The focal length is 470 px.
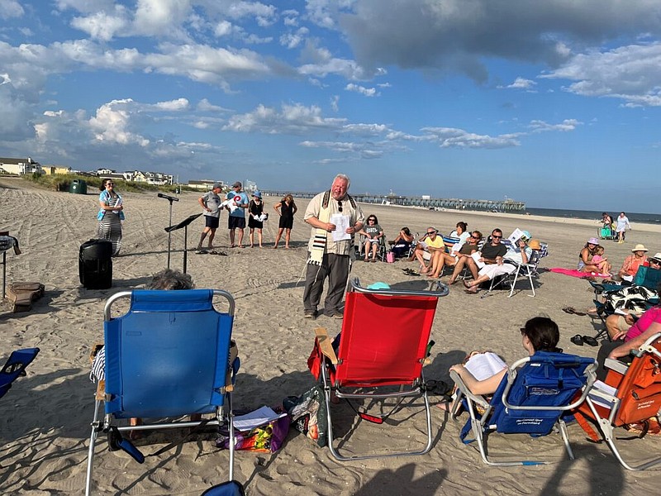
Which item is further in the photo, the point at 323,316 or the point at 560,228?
the point at 560,228

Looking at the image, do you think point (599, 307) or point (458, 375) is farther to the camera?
point (599, 307)

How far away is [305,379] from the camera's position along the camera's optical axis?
14.2ft

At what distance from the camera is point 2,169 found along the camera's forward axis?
74438 mm

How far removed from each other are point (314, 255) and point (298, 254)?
19.3 ft

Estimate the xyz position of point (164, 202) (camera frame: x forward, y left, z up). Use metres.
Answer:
(29.05, 10.23, 2.82)

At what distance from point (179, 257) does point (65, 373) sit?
20.6 ft

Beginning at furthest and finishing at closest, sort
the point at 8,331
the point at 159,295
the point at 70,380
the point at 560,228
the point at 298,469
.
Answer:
the point at 560,228
the point at 8,331
the point at 70,380
the point at 298,469
the point at 159,295

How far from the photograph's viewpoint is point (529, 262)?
929 cm

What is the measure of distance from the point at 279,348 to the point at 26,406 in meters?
2.31

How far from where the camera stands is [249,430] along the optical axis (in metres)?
3.12

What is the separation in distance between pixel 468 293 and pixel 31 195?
22.2m

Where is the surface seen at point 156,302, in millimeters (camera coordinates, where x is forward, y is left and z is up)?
(2484, 914, -289)

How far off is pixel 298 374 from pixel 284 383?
0.26 metres

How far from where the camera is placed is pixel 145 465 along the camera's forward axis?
291cm

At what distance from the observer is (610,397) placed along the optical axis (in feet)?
10.9

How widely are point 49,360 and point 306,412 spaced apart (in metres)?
2.59

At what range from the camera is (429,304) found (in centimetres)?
334

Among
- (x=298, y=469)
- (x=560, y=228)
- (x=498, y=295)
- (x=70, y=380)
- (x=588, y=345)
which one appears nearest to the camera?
(x=298, y=469)

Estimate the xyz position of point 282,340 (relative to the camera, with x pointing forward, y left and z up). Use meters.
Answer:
(5.34, 0.54, -1.04)

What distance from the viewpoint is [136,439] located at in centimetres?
314

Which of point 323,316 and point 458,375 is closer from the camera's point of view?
point 458,375

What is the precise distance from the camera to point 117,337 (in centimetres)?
252
